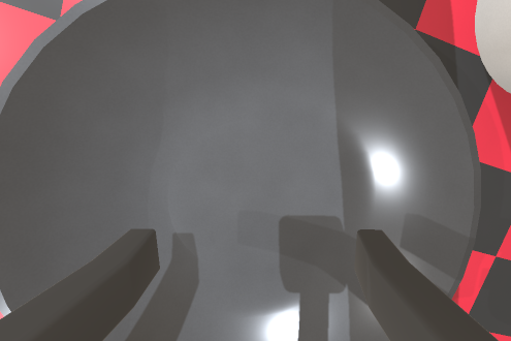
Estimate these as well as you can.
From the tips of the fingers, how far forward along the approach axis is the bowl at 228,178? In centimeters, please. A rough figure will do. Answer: 4
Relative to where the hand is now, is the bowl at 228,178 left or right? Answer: left
